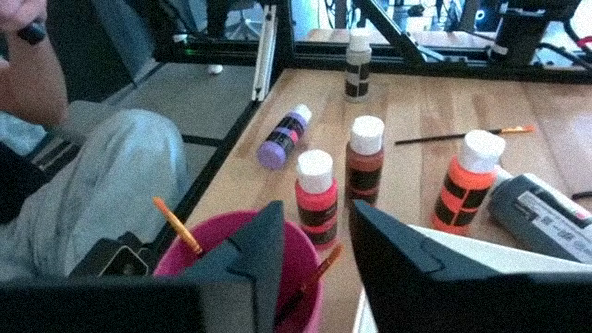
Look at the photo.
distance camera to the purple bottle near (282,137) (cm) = 35.4
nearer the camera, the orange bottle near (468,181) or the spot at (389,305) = spot at (389,305)
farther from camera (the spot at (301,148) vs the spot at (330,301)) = spot at (301,148)
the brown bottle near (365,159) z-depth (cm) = 25.4
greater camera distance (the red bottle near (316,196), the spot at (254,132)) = spot at (254,132)
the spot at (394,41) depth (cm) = 46.2
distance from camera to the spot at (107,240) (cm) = 24.2
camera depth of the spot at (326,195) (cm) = 23.0
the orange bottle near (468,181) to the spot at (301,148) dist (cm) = 20.0
